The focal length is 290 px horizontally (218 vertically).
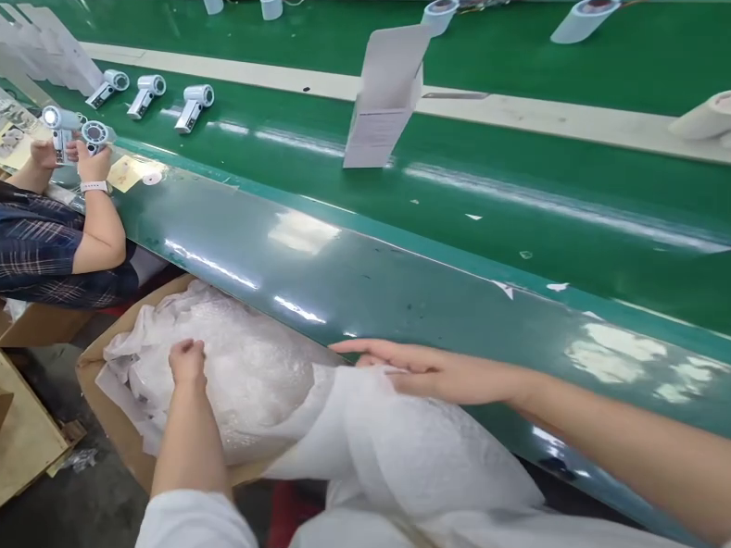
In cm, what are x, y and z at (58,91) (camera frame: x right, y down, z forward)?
(-91.1, -82.0, 60.9)

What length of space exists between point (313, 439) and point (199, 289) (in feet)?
1.58

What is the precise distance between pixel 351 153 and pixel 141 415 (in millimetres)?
900

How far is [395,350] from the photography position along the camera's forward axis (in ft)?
1.19

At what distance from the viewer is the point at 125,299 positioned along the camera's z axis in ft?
2.26

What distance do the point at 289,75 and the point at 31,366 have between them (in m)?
1.97

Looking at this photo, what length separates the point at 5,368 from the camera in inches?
33.26

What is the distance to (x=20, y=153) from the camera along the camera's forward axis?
1.752 ft

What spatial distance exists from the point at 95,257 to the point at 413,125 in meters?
0.72

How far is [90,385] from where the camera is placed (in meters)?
0.49

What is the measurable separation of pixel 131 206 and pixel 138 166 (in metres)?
0.14

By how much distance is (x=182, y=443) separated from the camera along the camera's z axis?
32.1cm

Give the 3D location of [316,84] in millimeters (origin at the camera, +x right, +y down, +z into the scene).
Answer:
(-94, -570, 692)

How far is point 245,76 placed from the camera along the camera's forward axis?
0.70 m

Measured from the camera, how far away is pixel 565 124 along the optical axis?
712 mm

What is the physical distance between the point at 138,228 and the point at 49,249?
0.25 meters

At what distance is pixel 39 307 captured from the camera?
73.8 cm

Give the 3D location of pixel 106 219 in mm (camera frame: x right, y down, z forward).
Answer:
(-504, -159, 461)
